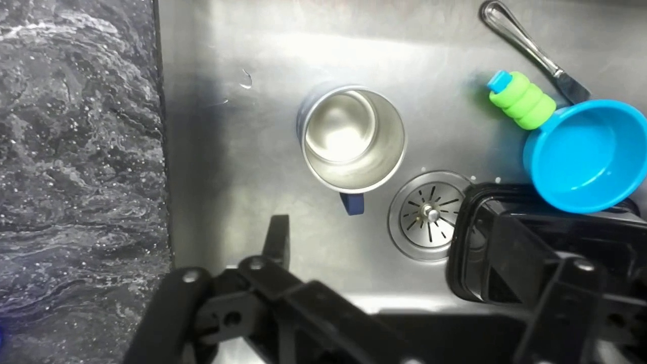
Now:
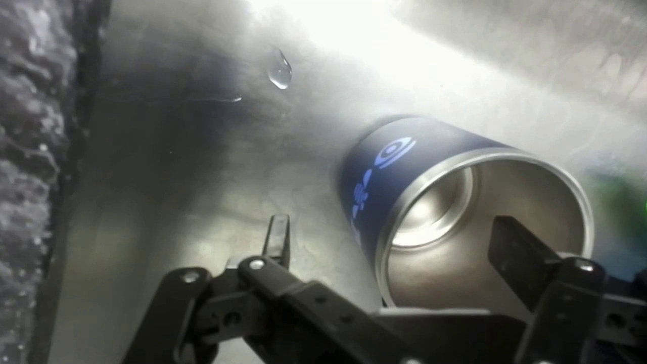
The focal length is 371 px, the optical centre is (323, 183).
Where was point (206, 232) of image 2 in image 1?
[231, 182]
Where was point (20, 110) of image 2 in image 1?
[147, 119]
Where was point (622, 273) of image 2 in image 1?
[502, 144]
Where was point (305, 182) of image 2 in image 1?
[278, 138]
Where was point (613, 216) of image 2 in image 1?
[479, 108]
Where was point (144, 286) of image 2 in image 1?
[205, 223]
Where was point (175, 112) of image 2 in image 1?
[195, 118]
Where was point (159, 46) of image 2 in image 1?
[177, 84]
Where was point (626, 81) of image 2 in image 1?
[451, 23]
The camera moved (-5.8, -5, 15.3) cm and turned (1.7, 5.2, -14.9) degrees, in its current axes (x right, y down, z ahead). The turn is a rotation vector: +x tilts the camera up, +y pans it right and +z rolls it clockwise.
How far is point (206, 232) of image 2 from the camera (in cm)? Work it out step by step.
In image 1: (231, 182)
Lens distortion: small
Corrected for the turn = (231, 182) rotated by (-1.7, -5.2, 14.9) degrees = (197, 164)
Disparity in y = 164 − 232 = -68 px
Pixels from centre = 164 − 183 = -19 px
Depth = (focal length × move down − pixels from centre × move ahead) ÷ disparity = (371 × (-5) − (-19) × 15.3) ÷ (-68) = (-1855 − (-290.7)) ÷ (-68) = -1564.3 ÷ (-68) = 23.0 cm
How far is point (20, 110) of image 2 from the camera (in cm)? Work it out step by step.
In image 1: (147, 119)
Lens distortion: small
Corrected for the turn = (147, 119) rotated by (-1.7, -5.2, 14.9) degrees = (128, 78)
Disparity in x = 128 − 20 = 108 px
Pixels from centre = 128 − 323 = -195 px
Depth = (focal length × move right − pixels from centre × move ahead) ÷ disparity = (371 × (-5.8) − (-195) × 15.3) ÷ 108 = (-2151.8 − (-2983.5)) ÷ 108 = 831.7 ÷ 108 = 7.7 cm
